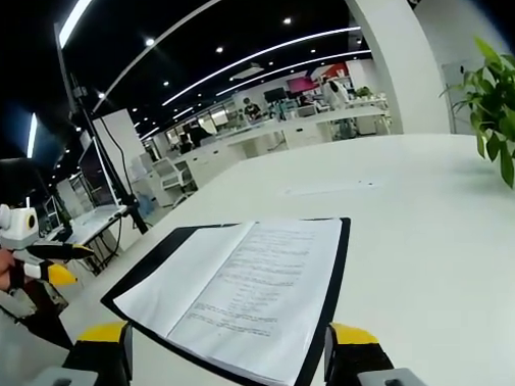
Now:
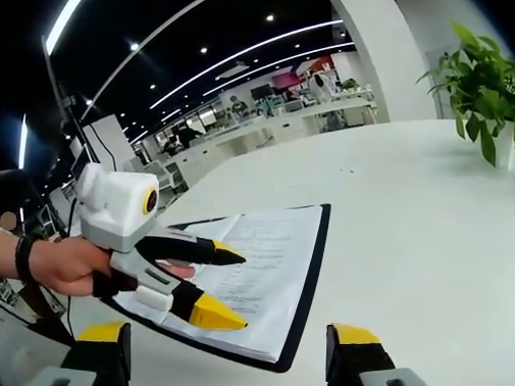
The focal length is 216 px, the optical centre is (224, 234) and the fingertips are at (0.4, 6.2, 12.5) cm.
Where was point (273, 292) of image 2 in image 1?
[289, 314]
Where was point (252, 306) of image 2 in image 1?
[266, 328]
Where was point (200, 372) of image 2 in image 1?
out of view
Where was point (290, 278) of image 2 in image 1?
[307, 298]
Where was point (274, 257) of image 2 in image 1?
[291, 274]
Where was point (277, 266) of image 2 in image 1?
[294, 283]
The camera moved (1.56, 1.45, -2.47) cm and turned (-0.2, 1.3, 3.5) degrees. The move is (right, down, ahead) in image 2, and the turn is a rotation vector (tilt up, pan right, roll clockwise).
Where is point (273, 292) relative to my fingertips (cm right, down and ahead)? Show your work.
Same point in image 1: (289, 314)
Lens distortion: too large to triangulate
Depth by eye ≈ 25.9 cm
Right of the camera ≈ 6.1 cm
Down from the camera ≈ 7.4 cm
Offset = (right, down, depth) − fingertips = (6.1, 7.4, 25.9) − (0.4, 6.2, 12.5) = (5.7, 1.2, 13.4) cm
Between the fingers? no
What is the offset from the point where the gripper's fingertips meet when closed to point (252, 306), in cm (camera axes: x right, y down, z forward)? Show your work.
Same point in image 1: (266, 328)
Lens distortion: too large to triangulate
Depth by eye ≈ 25.4 cm
Right of the camera ≈ 3.4 cm
Down from the camera ≈ 8.9 cm
Offset = (right, down, depth) − fingertips = (3.4, 8.9, 25.4) − (0.4, 6.2, 12.5) = (3.0, 2.7, 12.9) cm
Between the fingers? no
